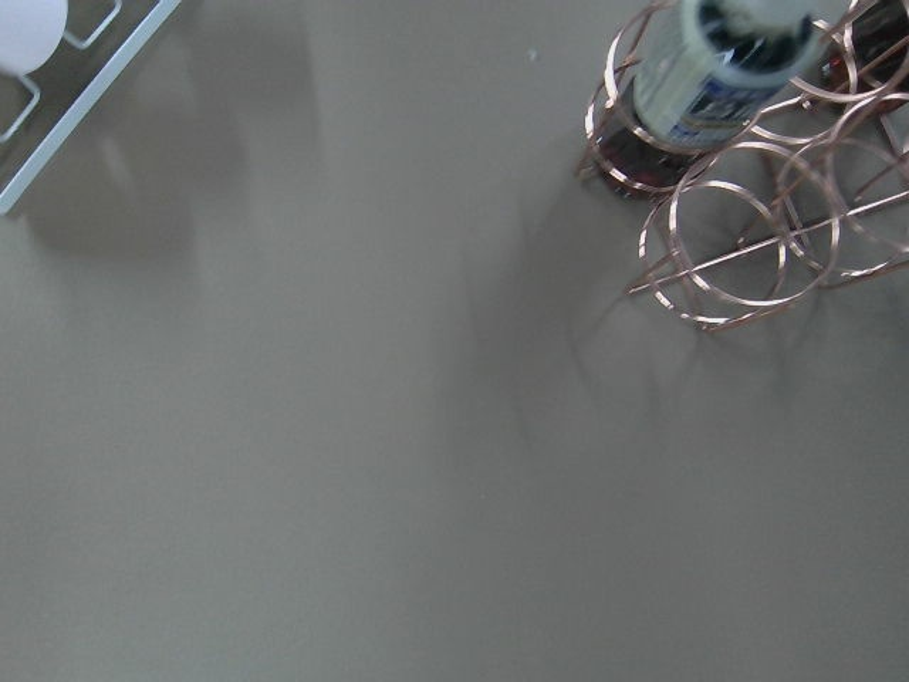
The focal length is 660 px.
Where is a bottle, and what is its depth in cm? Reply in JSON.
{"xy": [720, 56], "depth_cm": 28.8}
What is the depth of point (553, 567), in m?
0.43
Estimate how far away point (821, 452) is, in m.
0.44
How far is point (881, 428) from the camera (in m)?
0.44
